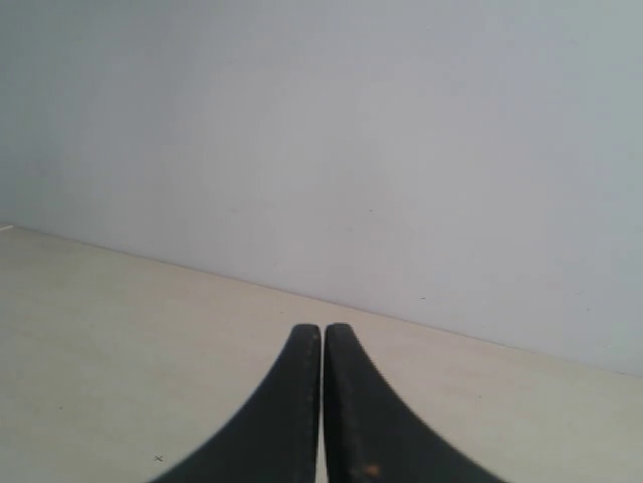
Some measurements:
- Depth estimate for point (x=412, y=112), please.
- About 0.648 metres.
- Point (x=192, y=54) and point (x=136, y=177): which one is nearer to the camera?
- Point (x=192, y=54).
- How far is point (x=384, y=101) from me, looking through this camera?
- About 0.655 metres.
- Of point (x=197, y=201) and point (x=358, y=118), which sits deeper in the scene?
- Point (x=197, y=201).
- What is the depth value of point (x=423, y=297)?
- About 0.737 metres.
